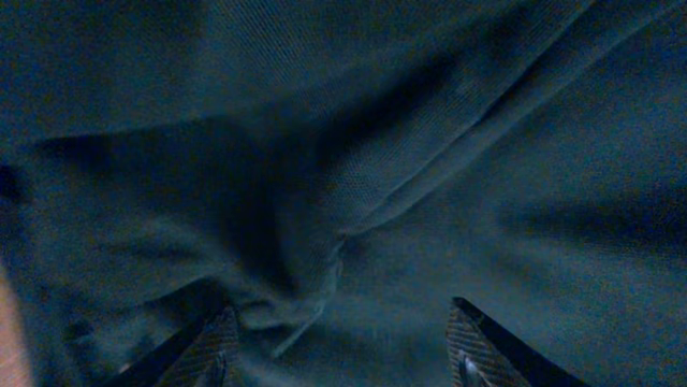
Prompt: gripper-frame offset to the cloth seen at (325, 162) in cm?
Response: 0.5 to the left, then 3.2 up, then 3.4 forward

